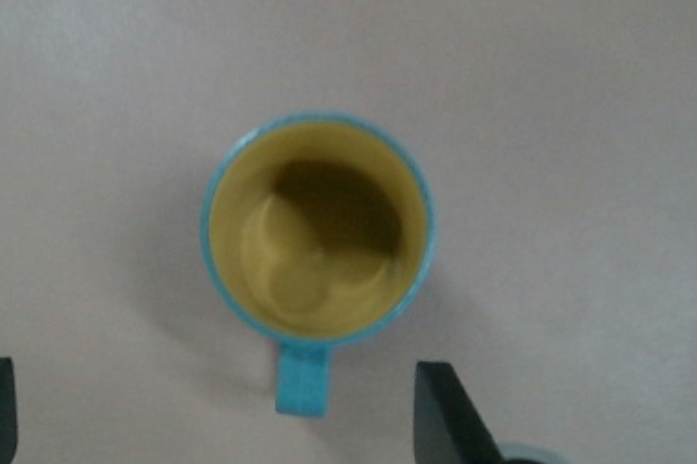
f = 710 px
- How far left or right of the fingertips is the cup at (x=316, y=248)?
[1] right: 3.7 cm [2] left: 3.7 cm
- 1
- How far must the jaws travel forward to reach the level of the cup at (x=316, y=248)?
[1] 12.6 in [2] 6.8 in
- 2
